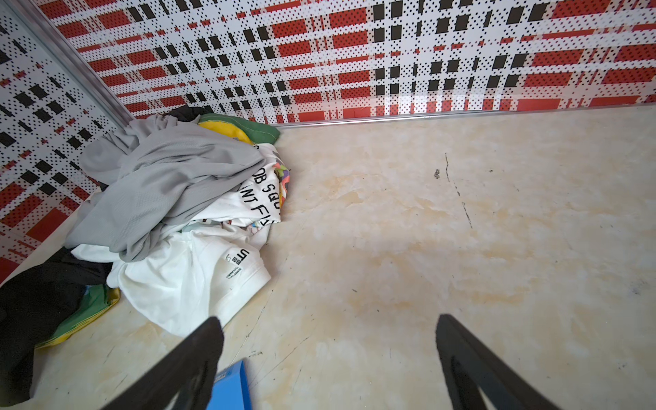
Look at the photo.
**Question:** Judging by depth only, is point <390, 390> nearer to the viewer than point <239, 331>?
**Answer:** Yes.

**Question:** Is point <92, 82> more than 33 cm from where the picture was taken?
**Answer:** Yes.

**Question:** Between point <455, 98> and point <534, 152>, which is nearer the lens?
**Answer:** Point <534, 152>.

**Question:** How big is the depth gap between point <532, 59> and point <253, 220>?
**Answer:** ~7.5 cm.

**Question:** Estimate how far point <92, 82> lies from point <532, 59> in the physical scene.
**Answer:** ~96.2 cm.

**Question:** Say how far point <534, 152> is from point <455, 98>.
**Answer:** ~18.9 cm.

**Question:** Length of the straight line joining point <253, 220> and point <239, 331>?
**Answer:** ~13.4 cm.

